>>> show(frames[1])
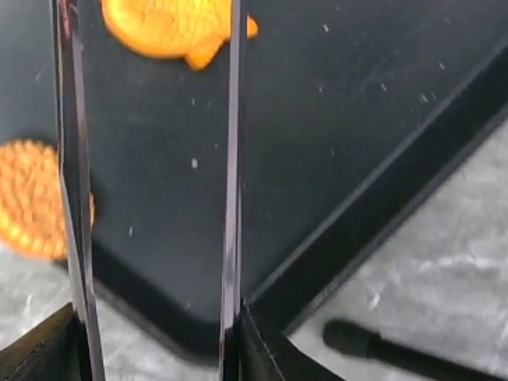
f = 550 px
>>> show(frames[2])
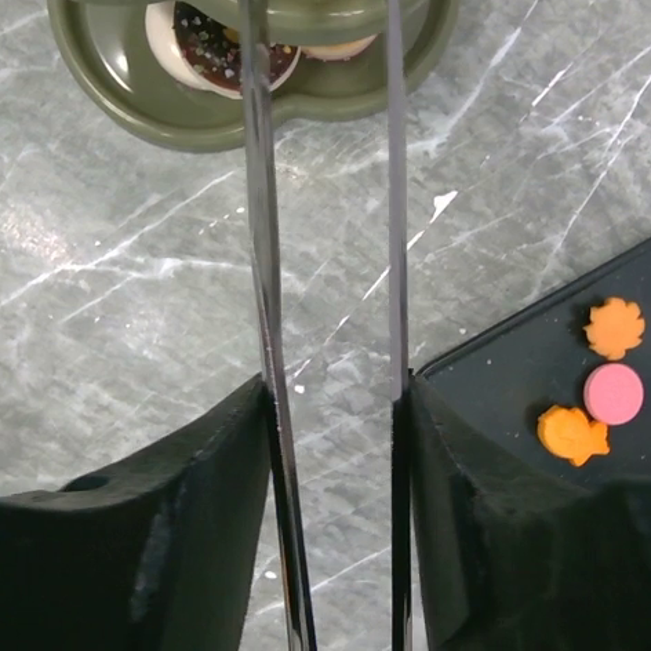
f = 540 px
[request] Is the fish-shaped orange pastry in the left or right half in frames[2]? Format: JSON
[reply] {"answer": "right"}
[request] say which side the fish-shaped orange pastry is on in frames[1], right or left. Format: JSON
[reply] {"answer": "left"}
